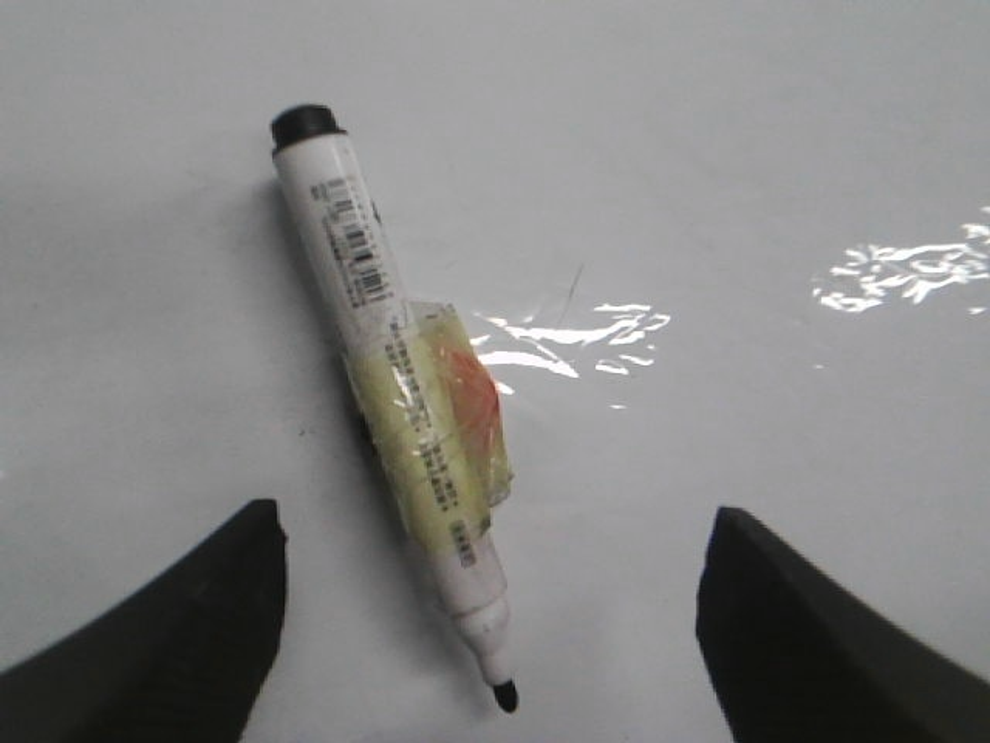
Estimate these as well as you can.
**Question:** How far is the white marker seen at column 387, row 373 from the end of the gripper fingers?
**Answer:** About 5.1 cm.

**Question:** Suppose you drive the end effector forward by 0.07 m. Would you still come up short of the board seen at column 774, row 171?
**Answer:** Yes

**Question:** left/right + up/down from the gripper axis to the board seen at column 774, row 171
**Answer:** It's 7.2 cm right and 4.4 cm up.

